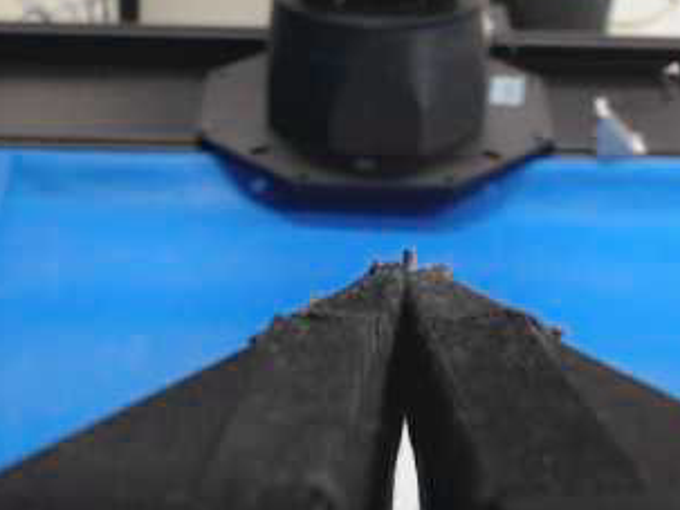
Which object has the greater depth, point (672, 84) or point (575, 192)? Return JSON.
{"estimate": "point (672, 84)"}
Out of point (41, 430) and point (553, 122), which is closer in? Return JSON.
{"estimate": "point (41, 430)"}
In terms of depth, which comes first from the camera: point (613, 419) or point (50, 99)? Return JSON.
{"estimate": "point (613, 419)"}
